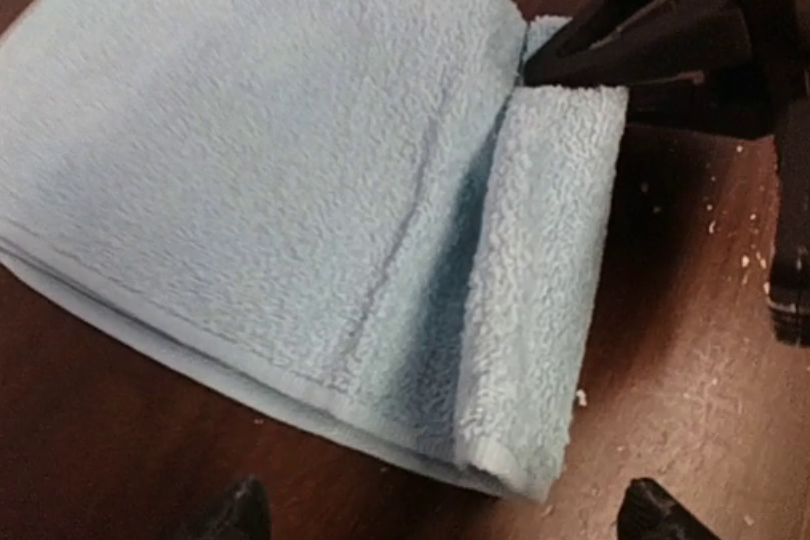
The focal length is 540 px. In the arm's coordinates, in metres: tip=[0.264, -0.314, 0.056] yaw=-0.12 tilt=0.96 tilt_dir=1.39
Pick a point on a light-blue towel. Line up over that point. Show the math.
Light-blue towel: at (277, 168)
Going straight down, the gripper lands at: (429, 514)
Error right in the picture ≈ -0.051 m
Error up in the picture ≈ 0.100 m
Picture right, in the arm's axes = (cos(yaw), sin(yaw)) = (cos(-0.12), sin(-0.12)) = (0.993, -0.120)
Picture up, in the arm's axes = (-sin(yaw), cos(yaw)) = (0.120, 0.993)
Move = error right · picture right + error up · picture up = -0.051 · (0.993, -0.120) + 0.100 · (0.120, 0.993) = (-0.039, 0.105) m
New position = tip + move = (0.264, -0.314) + (-0.039, 0.105) = (0.225, -0.209) m
Length of the move = √((-0.039)² + 0.105²) = 0.112 m
Already lined up (within 0.02 m)? 0.112 ≥ 0.02, so no
